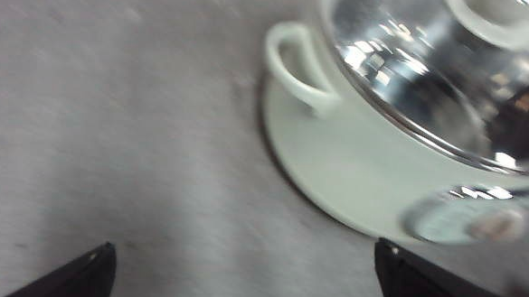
Relative to where the gripper currently aims, the pot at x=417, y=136 lies 4.2 inches to the right and 0.1 inches up.
Counting only the direction the gripper points, the pot is ahead of the jaw tips by 5.2 inches.
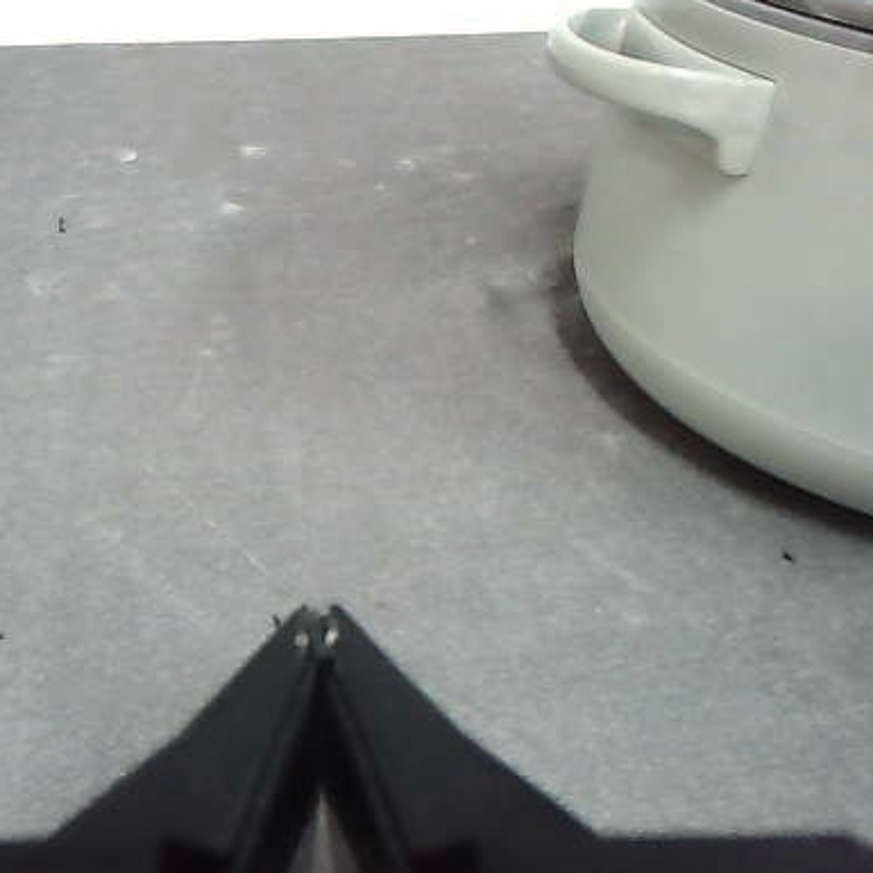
Relative to where the gripper currently aims, the pot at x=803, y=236 lies 4.9 inches to the right and 1.0 inches up.
Counting only the direction the gripper points, the pot is ahead of the jaw tips by 5.9 inches.
